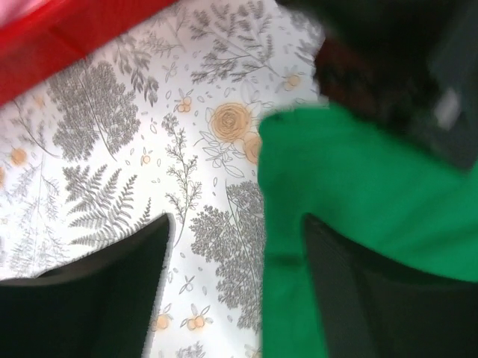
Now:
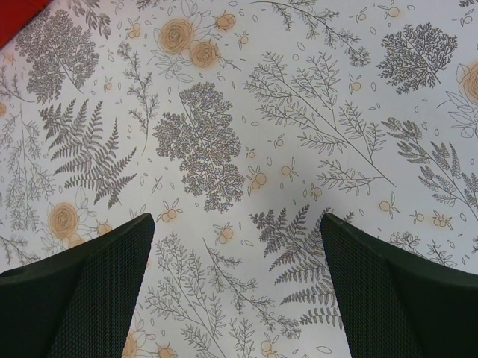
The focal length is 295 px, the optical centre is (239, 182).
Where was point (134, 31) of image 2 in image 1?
[183, 105]
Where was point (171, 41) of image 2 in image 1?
[224, 126]
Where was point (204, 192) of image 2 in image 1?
[239, 306]
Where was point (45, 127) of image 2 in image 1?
[66, 188]
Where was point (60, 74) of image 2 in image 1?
[92, 133]
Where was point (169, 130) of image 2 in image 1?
[208, 227]
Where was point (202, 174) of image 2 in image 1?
[241, 284]
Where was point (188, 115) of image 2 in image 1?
[233, 214]
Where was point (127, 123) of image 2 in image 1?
[162, 207]
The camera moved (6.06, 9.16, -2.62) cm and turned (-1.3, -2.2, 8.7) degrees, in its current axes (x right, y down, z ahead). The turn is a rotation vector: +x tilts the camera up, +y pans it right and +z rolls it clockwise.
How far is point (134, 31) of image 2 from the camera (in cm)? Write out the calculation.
In image 1: (183, 105)
Lens distortion: small
Without the rotation = (183, 105) rotated by (1.3, 2.2, -8.7) degrees = (183, 107)
Disparity in y = 107 - 31 = 76 px
Pixels from centre = 107 - 182 = -75 px
Depth = (focal length * move down - pixels from centre * move ahead) / disparity = (295 * 9.16 - (-75) * (-2.62)) / 76 = (2702.2 - 196.5) / 76 = 2505.7 / 76 = 33.0 cm
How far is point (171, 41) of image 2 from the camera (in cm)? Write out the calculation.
In image 1: (224, 126)
Lens distortion: small
Without the rotation = (224, 126) rotated by (1.3, 2.2, -8.7) degrees = (226, 121)
Disparity in y = 121 - 41 = 80 px
Pixels from centre = 121 - 182 = -61 px
Depth = (focal length * move down - pixels from centre * move ahead) / disparity = (295 * 9.16 - (-61) * (-2.62)) / 80 = (2702.2 - 159.82) / 80 = 2542.38 / 80 = 31.8 cm
